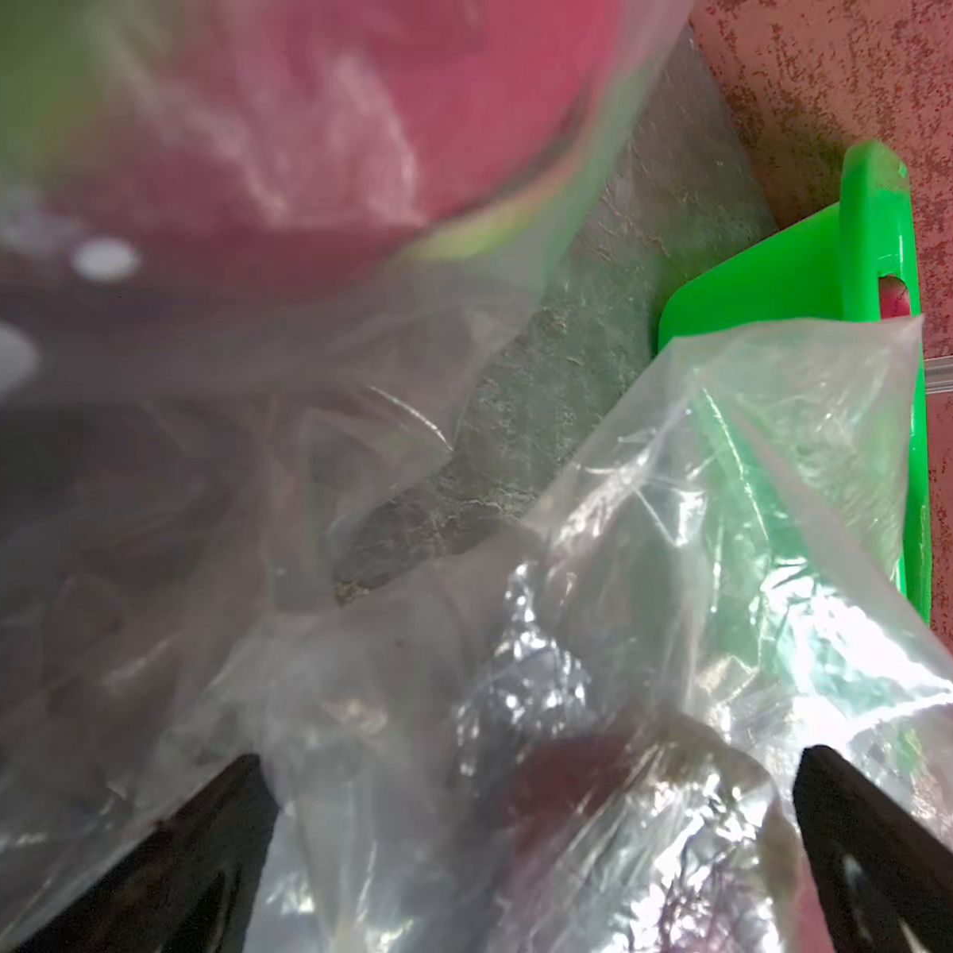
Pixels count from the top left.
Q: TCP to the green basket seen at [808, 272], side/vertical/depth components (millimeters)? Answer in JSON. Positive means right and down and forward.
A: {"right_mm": 102, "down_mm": -60, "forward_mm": 147}
